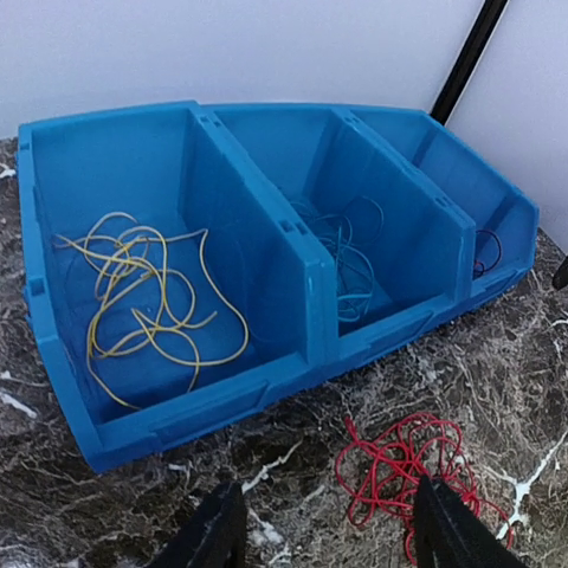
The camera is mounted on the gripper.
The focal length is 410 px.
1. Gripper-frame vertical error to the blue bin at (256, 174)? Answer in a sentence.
The gripper should go 0.05m up.
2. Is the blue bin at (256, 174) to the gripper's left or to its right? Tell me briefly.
Left, I think.
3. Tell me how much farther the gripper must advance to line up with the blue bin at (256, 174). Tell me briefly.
Around 0.21m to go.
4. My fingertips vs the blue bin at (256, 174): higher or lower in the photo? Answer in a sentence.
The fingertips are lower in the photo.
